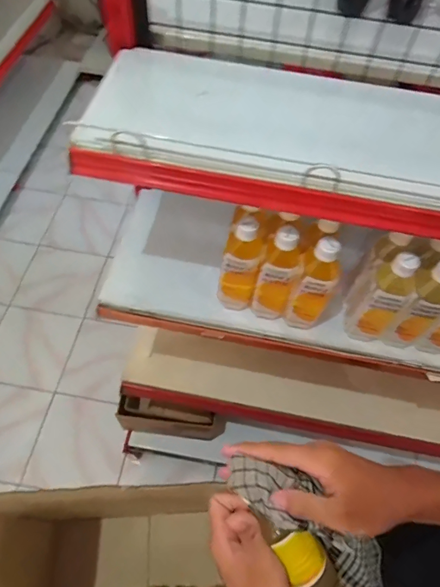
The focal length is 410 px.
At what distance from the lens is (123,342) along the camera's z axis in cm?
158.0

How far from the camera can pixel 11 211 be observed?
1794 millimetres

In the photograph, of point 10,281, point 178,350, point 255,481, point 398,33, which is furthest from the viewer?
point 10,281

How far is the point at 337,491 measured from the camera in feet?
1.14

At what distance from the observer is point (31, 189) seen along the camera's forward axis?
1.86m

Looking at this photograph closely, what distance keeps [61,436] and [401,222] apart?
1.26m

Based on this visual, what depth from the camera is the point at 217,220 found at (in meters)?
0.78

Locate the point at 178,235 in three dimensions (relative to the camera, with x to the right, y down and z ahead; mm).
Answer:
(-80, -112, 794)

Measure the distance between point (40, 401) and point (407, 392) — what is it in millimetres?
1132

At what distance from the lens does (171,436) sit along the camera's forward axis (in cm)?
124.2

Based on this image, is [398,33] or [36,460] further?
[36,460]

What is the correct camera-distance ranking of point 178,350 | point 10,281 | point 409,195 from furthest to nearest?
1. point 10,281
2. point 178,350
3. point 409,195

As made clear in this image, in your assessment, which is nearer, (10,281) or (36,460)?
(36,460)

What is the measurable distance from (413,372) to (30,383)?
1225 mm

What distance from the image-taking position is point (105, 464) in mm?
1386

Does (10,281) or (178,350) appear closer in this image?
(178,350)

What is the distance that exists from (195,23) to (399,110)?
0.34 meters

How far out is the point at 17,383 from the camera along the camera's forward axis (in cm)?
141.1

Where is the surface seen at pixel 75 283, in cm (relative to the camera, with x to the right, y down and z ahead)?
(-59.9, -3.9, 170.5)

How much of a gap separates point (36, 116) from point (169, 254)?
1.66 metres

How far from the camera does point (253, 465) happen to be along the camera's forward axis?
359mm

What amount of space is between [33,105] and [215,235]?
1751mm

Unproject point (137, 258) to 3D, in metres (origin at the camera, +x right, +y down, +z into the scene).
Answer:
(-0.175, -0.073, 0.874)
